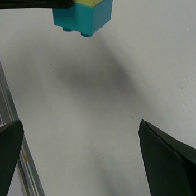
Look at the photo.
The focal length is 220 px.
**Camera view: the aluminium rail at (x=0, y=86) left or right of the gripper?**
It's left for the aluminium rail at (x=0, y=86).

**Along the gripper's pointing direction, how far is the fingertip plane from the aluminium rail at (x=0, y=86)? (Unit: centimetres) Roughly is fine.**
The aluminium rail at (x=0, y=86) is 28 centimetres ahead.

